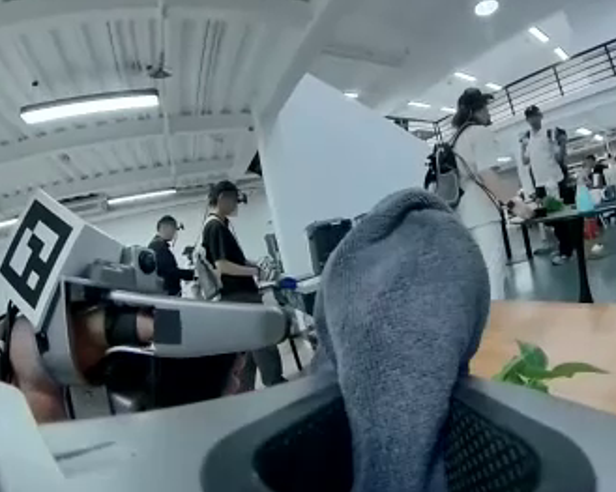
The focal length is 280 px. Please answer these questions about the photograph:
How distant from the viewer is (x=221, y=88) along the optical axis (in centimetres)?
288.5

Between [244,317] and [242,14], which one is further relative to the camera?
[242,14]

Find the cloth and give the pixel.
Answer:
(396,376)

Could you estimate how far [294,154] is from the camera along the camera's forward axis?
3.599 meters

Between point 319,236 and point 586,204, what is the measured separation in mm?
2940

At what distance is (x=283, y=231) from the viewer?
345.5cm

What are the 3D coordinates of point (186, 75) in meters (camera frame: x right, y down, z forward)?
(-1.233, -1.533, 2.501)

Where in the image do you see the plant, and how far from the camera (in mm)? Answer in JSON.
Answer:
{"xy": [545, 365], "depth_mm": 304}

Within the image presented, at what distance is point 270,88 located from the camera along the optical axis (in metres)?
2.695

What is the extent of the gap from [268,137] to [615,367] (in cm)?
351.7

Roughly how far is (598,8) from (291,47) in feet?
19.930

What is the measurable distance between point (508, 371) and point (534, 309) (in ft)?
2.147

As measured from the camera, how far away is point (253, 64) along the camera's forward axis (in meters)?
2.544

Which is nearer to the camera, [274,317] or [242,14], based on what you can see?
[274,317]

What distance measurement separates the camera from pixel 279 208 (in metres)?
3.449

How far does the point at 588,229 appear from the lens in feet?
8.154

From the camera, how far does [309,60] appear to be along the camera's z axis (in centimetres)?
221.3

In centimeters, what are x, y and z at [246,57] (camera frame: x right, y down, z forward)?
(-66.6, -168.5, 240.5)
